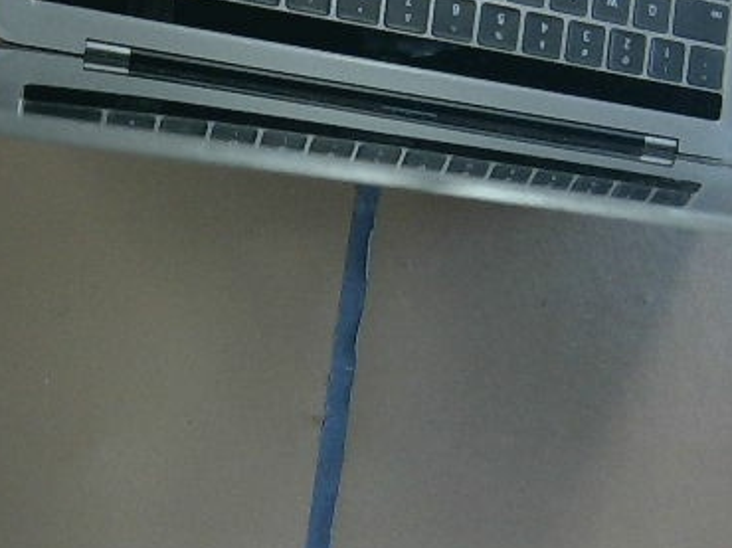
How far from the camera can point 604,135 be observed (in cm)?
37.5

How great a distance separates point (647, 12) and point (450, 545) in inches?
8.96

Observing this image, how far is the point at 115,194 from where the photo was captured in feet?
1.044

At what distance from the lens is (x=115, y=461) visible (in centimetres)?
32.6

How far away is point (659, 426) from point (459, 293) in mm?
110

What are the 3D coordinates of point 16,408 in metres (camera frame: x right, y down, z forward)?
(-0.121, 0.047, 0.313)

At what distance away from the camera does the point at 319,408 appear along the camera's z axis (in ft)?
1.151

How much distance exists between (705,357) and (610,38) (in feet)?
0.469

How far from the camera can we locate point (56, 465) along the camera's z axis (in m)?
0.319

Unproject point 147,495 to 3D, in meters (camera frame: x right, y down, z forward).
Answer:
(-0.079, 0.080, 0.331)

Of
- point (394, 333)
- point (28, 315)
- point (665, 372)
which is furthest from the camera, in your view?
point (665, 372)

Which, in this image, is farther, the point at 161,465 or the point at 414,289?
the point at 414,289

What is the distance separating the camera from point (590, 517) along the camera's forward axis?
0.395m

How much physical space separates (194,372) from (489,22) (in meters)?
0.173

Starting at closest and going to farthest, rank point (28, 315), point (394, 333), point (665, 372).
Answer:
point (28, 315), point (394, 333), point (665, 372)

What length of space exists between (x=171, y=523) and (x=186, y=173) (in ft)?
0.418

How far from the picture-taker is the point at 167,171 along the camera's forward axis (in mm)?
324

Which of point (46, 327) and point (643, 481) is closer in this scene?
point (46, 327)

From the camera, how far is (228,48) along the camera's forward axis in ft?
1.049

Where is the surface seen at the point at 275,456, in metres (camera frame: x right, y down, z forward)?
(-0.034, 0.068, 0.346)

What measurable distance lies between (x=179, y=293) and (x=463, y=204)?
0.117 m

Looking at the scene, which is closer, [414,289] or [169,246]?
[169,246]

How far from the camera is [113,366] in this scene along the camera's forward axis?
1.060 ft
